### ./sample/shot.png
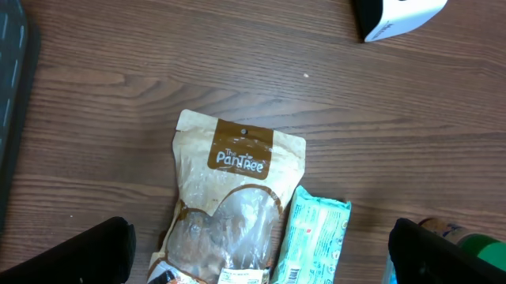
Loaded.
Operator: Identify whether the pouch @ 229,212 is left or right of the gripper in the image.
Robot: Left
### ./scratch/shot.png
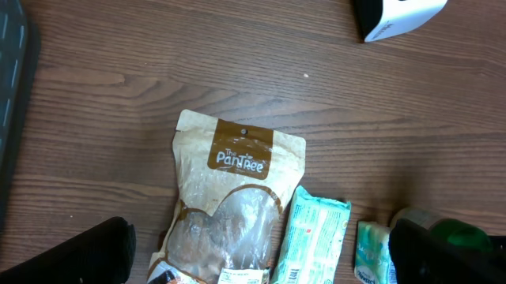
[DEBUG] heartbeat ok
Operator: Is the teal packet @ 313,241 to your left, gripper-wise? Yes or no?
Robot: No
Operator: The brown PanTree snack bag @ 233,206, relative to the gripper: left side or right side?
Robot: Left
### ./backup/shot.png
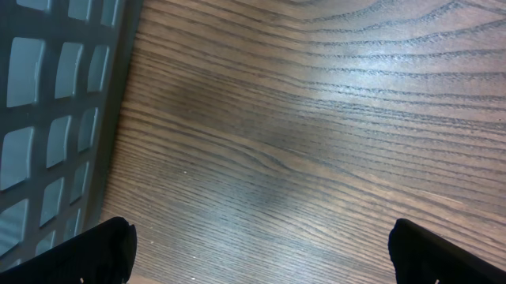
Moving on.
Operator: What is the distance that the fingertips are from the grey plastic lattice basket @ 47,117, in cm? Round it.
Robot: About 10 cm
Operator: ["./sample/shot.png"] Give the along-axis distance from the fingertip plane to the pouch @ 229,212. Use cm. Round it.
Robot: About 15 cm
